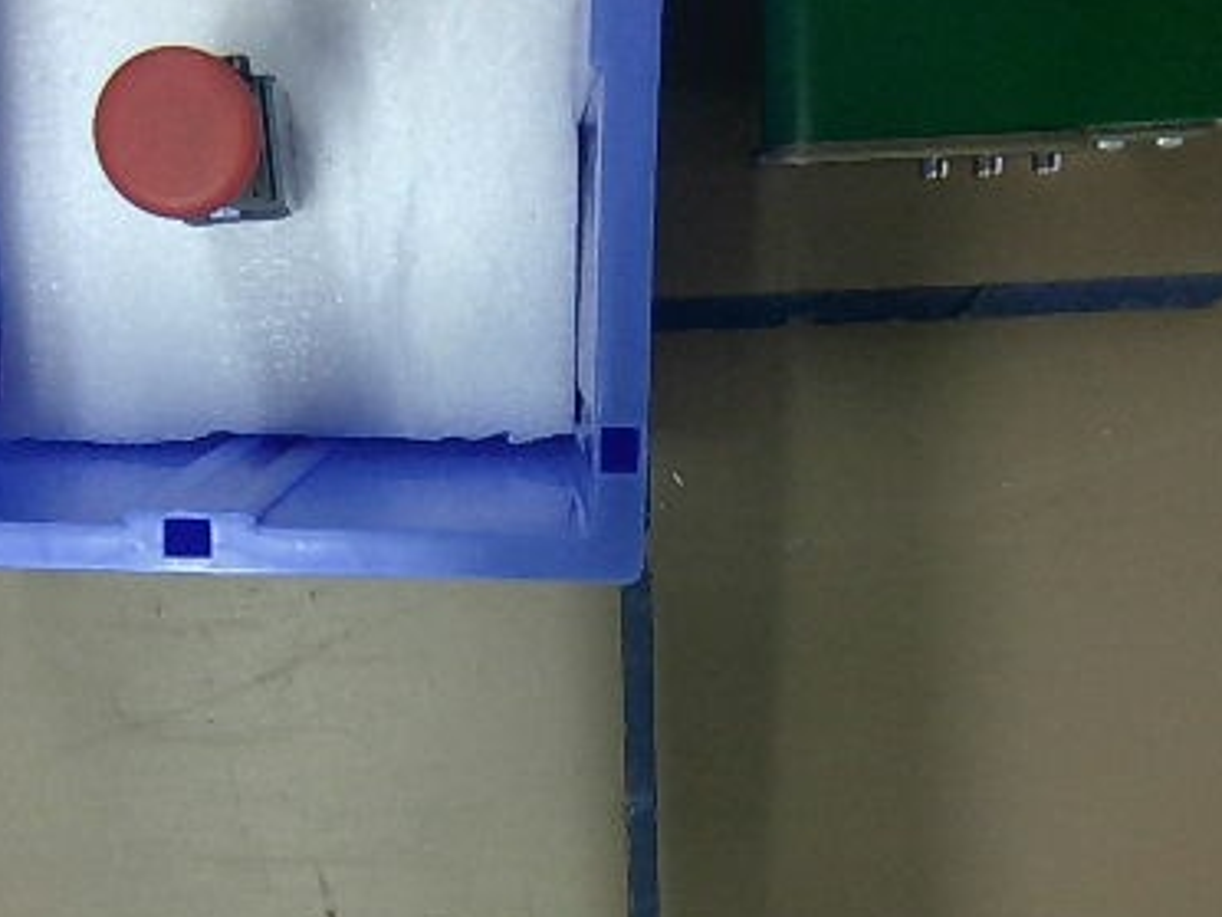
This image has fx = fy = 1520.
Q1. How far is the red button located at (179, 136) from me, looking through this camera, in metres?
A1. About 0.347 metres

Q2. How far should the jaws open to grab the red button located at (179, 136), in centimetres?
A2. About 3.9 centimetres

